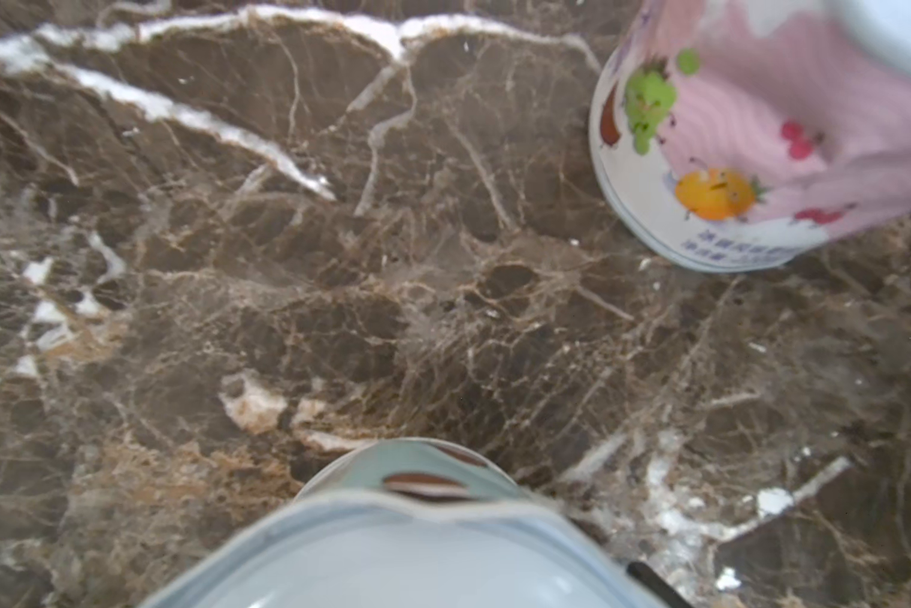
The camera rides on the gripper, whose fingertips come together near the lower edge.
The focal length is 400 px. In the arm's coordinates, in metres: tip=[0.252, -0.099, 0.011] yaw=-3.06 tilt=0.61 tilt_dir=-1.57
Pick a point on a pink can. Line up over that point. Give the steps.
Pink can: at (765, 156)
Going straight down, the gripper lands at: (427, 581)
Offset right in the picture ≈ 0.061 m
Offset up in the picture ≈ 0.082 m
Picture right, in the arm's axes = (cos(yaw), sin(yaw)) = (cos(-3.06), sin(-3.06)) = (-0.997, -0.082)
Picture up, in the arm's axes = (-sin(yaw), cos(yaw)) = (0.082, -0.997)
Move = offset right * picture right + offset up * picture up = 0.061 * (-0.997, -0.082) + 0.082 * (0.082, -0.997) = (-0.054, -0.087) m
New position = tip + move = (0.252, -0.099) + (-0.054, -0.087) = (0.198, -0.186) m
Length of the move = sqrt((-0.054)^2 + (-0.087)^2) = 0.102 m
Lined up before the move (within 0.02 m)? 0.102 >= 0.02, so no
